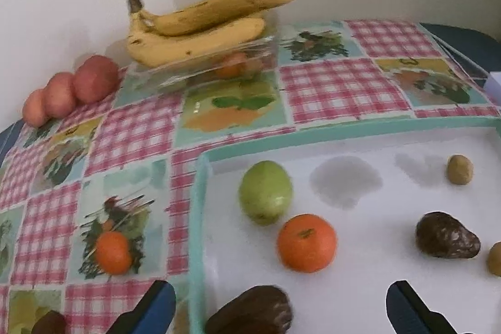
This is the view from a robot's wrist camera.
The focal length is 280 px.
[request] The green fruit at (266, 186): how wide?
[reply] 3.8 cm, roughly.
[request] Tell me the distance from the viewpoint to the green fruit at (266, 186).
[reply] The green fruit at (266, 186) sits about 18.5 cm away.
